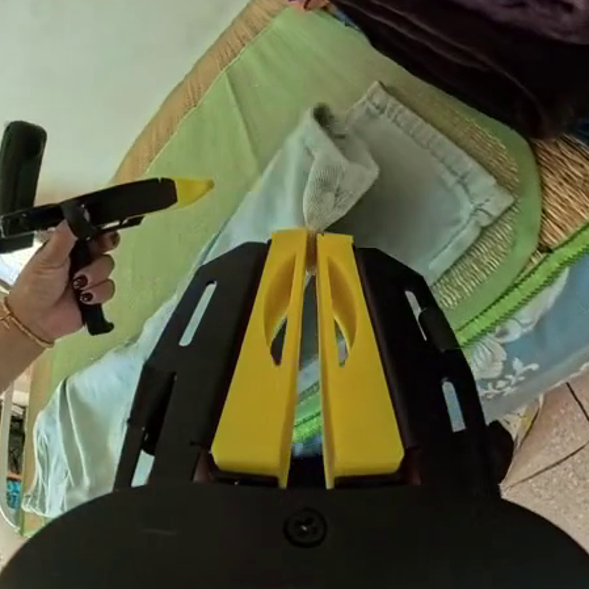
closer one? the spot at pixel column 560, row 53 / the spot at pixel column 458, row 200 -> spot at pixel column 560, row 53
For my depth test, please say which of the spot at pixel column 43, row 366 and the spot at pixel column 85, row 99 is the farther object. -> spot at pixel column 43, row 366
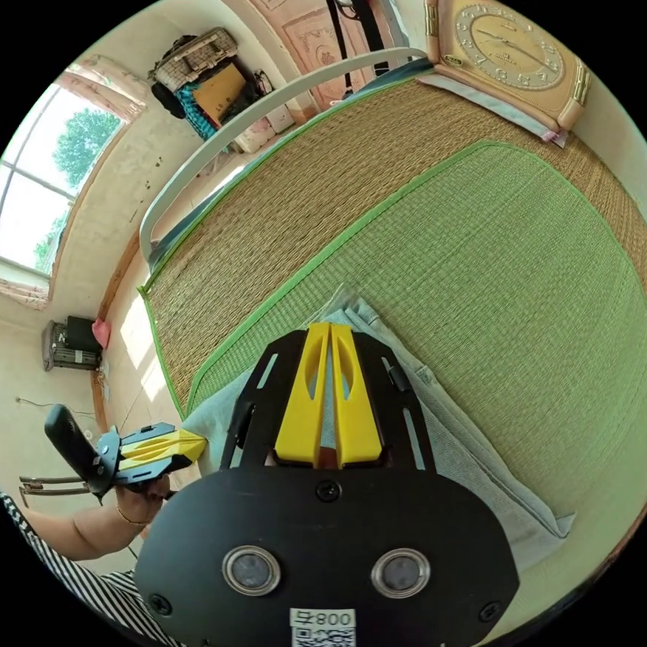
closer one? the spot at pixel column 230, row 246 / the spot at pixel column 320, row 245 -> spot at pixel column 320, row 245
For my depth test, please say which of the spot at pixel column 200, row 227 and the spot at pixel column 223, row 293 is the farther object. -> spot at pixel column 200, row 227
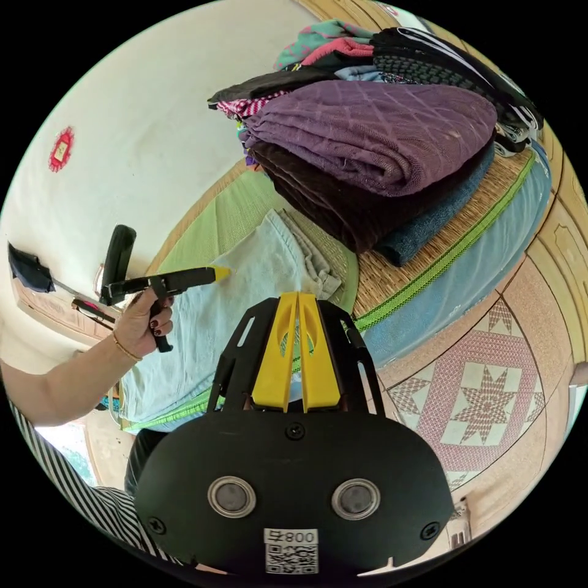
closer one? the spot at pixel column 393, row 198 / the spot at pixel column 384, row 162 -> spot at pixel column 384, row 162
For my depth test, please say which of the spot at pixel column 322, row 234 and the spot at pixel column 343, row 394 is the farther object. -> spot at pixel column 322, row 234
